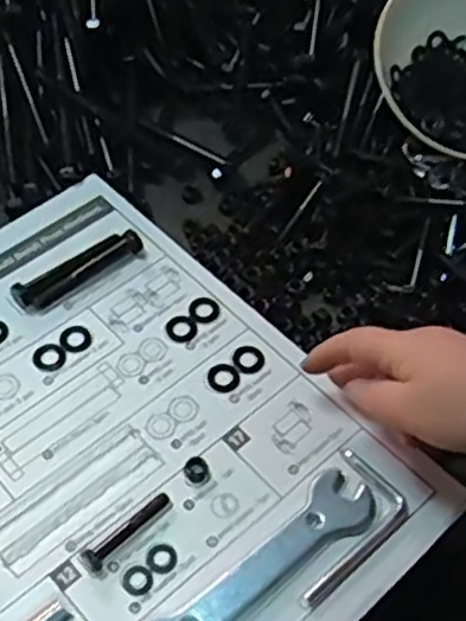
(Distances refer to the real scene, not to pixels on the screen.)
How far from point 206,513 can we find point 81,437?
0.09 metres

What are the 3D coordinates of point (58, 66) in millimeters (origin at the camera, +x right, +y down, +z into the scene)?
(-125, -173, 598)

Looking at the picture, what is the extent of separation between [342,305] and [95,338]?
0.16 meters

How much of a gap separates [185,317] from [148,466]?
105 mm

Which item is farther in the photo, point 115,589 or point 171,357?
point 171,357

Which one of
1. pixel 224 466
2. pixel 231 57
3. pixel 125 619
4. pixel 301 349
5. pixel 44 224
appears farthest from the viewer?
pixel 231 57

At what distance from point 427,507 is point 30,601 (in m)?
0.21

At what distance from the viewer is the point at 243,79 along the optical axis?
25.00 inches

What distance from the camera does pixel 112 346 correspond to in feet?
1.66

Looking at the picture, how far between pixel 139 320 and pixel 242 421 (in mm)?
96

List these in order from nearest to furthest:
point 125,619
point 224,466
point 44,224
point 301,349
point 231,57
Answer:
point 125,619 < point 224,466 < point 301,349 < point 44,224 < point 231,57

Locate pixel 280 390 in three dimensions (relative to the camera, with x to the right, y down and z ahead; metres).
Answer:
(0.028, 0.048, 0.488)

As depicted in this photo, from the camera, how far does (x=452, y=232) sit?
22.14 inches

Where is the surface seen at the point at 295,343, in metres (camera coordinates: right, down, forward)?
(0.039, 0.021, 0.517)

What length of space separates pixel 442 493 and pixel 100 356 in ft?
0.70

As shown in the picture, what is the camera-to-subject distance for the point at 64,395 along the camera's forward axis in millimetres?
483

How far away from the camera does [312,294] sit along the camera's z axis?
54.2cm

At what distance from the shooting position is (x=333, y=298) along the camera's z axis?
0.54m

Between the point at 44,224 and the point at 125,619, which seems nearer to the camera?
the point at 125,619

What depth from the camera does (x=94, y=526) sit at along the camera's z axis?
17.08 inches

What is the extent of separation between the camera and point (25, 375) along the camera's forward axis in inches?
19.27

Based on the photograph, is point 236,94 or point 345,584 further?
point 236,94

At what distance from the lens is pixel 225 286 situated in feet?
1.76
